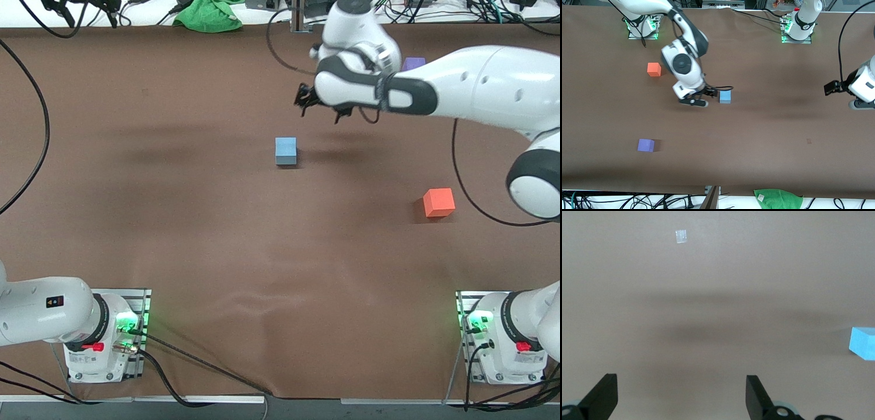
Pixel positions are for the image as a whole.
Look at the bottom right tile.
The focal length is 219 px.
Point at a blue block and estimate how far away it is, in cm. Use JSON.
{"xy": [864, 342], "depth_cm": 51.8}
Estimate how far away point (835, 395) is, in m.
0.593
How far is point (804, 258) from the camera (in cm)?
51.5
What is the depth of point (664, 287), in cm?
54.7
